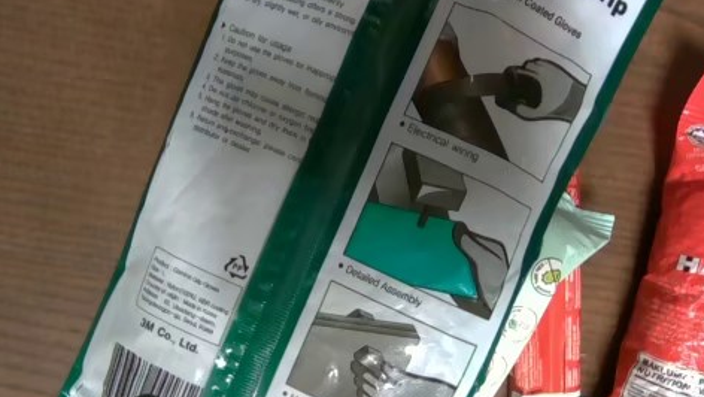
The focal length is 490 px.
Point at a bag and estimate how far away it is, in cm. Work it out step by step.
Location: (312, 291)
Opposite edges: (168, 135), (512, 298)
Apparent size = sqrt((512 - 168)**2 + (298 - 135)**2) = 381 px
True size ~ 12.6 cm
Distance = focal length * true size / apparent size = 490 * 12.6 / 381 = 16.2 cm
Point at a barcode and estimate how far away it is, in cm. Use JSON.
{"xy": [136, 378], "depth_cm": 16.2}
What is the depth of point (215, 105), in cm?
15.8
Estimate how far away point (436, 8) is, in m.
0.145
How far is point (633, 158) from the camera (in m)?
0.188
